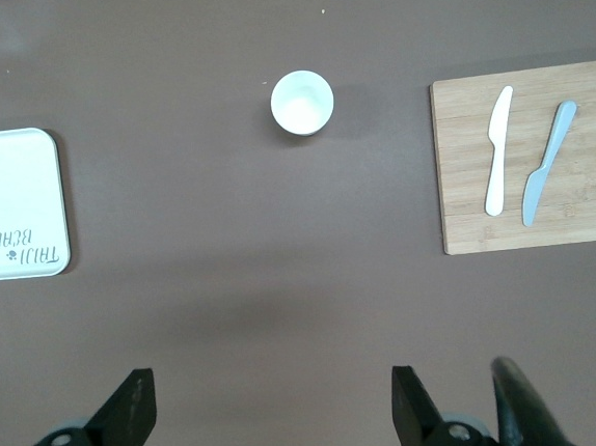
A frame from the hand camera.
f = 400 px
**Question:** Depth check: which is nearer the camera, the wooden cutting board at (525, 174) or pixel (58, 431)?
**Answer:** pixel (58, 431)

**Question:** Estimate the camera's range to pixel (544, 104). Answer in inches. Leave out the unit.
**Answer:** 21.1

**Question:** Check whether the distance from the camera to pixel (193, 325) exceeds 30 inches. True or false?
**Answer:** false

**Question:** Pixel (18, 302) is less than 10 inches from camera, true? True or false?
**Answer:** false

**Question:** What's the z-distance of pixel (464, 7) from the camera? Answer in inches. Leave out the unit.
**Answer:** 21.4

